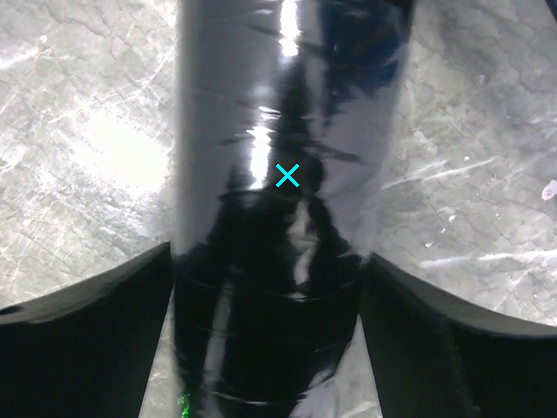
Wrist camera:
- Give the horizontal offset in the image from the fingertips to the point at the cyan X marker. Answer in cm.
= right by 0.9
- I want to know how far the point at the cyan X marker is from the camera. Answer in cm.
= 10.6
